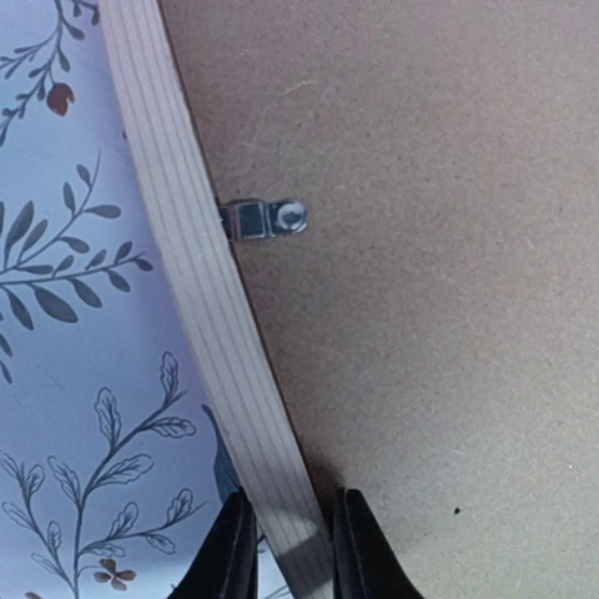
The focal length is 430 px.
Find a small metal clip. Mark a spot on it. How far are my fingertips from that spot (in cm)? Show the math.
Where the fingertips would meet: at (294, 508), depth ≈ 9.4 cm
Small metal clip: at (248, 219), depth ≈ 9.6 cm
Forward = object depth - fingertip depth = 9.6 - 9.4 = 0.2 cm
Right of the fingertips ≈ -1.1 cm
Down from the fingertips ≈ -6.9 cm
Straight-line distance = √(forward² + right² + down²) = √(0.2² + (-1.1)² + (-6.9)²) = 7.0 cm
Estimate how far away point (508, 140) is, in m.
0.106
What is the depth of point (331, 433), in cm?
10.0
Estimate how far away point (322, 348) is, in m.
0.100
